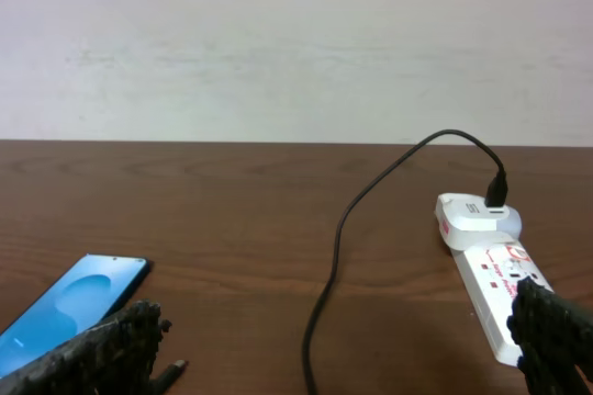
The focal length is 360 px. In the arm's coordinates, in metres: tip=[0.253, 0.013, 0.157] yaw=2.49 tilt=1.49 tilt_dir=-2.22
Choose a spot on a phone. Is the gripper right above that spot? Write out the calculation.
Phone: at (94, 289)
Where the gripper would land: below the picture
Error right in the picture ~ -0.205 m
Error up in the picture ~ 0.170 m
Picture right, in the arm's axes = (cos(yaw), sin(yaw)) = (cos(2.49), sin(2.49)) = (-0.795, 0.606)
Picture up, in the arm's axes = (-sin(yaw), cos(yaw)) = (-0.606, -0.795)
Move = error right * picture right + error up * picture up = -0.205 * (-0.795, 0.606) + 0.170 * (-0.606, -0.795) = (0.060, -0.259) m
New position = tip + move = (0.253, 0.013) + (0.060, -0.259) = (0.313, -0.246) m
Length of the move = sqrt(0.060**2 + (-0.259)**2) = 0.266 m
Lined up (within 0.02 m)? 0.266 >= 0.02, so no
